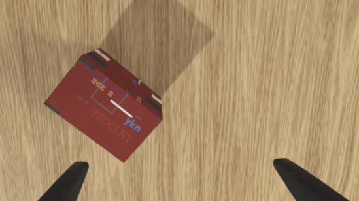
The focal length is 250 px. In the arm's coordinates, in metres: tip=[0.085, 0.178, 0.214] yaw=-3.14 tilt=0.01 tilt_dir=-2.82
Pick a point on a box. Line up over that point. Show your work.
Box: at (107, 103)
Going straight down, the gripper lands at: (167, 90)
Gap right in the image ≈ -0.048 m
Gap up in the image ≈ 0.007 m (measured in the arm's xy plane; from this camera angle, the point appears below the landing spot)
Image right, in the arm's axes = (cos(yaw), sin(yaw)) = (cos(-3.14), sin(-3.14)) = (-1.000, -0.002)
Image up, in the arm's axes = (-sin(yaw), cos(yaw)) = (0.002, -1.000)
Move = gap right · image right + gap up · image up = -0.048 · (-1.000, -0.002) + 0.007 · (0.002, -1.000) = (0.048, -0.007) m
Goal = tip + move = (0.085, 0.178) + (0.048, -0.007) = (0.133, 0.171) m
Length of the move = √(0.048² + (-0.007)²) = 0.049 m
Lined up before the move (within 0.02 m)? 0.049 ≥ 0.02, so no
